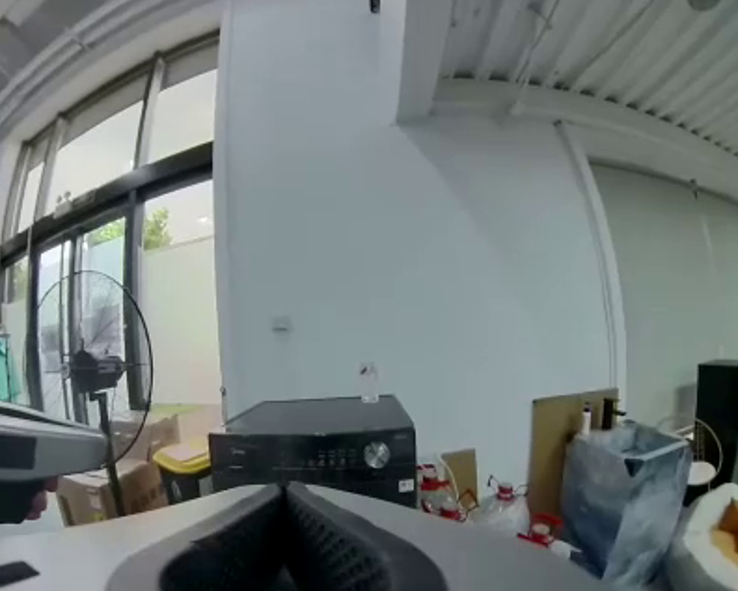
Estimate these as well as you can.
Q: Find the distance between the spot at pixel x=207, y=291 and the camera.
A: Close to 184.8 centimetres.
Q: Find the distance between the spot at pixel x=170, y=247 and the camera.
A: Close to 191.0 centimetres.
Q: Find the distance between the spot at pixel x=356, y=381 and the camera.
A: Close to 149.5 centimetres.
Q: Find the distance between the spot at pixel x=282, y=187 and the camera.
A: Close to 168.3 centimetres.
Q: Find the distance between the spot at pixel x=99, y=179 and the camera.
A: Close to 195.9 centimetres.
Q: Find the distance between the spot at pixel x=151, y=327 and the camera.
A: Close to 177.9 centimetres.
